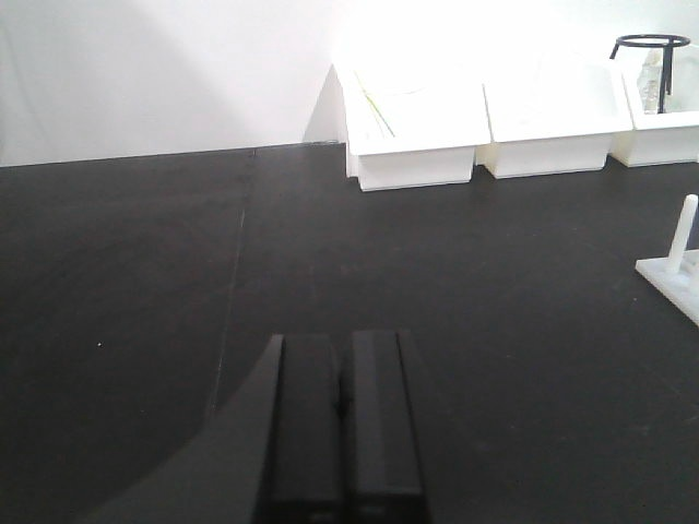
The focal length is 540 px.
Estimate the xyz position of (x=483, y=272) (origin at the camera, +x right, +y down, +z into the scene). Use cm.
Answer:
(12.5, 2.9, 46.0)

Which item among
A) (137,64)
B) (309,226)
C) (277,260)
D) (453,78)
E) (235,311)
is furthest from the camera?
(137,64)

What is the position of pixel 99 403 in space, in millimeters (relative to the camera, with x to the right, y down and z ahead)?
(-154, 107, 352)

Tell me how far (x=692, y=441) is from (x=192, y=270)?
0.39m

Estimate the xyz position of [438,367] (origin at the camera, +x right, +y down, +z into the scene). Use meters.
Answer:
(0.068, 0.087, 0.361)

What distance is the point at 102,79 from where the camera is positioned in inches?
29.45

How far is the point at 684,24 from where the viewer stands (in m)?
0.78

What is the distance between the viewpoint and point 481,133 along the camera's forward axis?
589 mm

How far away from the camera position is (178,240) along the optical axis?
550 millimetres

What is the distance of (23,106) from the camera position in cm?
75.4

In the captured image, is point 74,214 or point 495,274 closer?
point 495,274

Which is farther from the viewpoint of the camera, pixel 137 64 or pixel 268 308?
pixel 137 64

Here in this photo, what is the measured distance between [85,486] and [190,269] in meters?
0.23

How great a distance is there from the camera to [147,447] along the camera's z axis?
317 mm

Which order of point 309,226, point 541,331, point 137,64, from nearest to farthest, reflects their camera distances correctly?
point 541,331 → point 309,226 → point 137,64

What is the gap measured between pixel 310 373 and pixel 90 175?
28.72 inches

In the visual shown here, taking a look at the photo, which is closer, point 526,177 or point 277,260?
point 277,260

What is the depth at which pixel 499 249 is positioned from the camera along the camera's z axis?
0.49 m

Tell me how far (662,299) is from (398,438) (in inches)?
16.07

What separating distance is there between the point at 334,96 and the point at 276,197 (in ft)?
0.74

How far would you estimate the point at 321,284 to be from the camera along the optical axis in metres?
0.46

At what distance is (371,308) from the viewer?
1.391ft

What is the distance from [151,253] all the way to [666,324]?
0.44 m
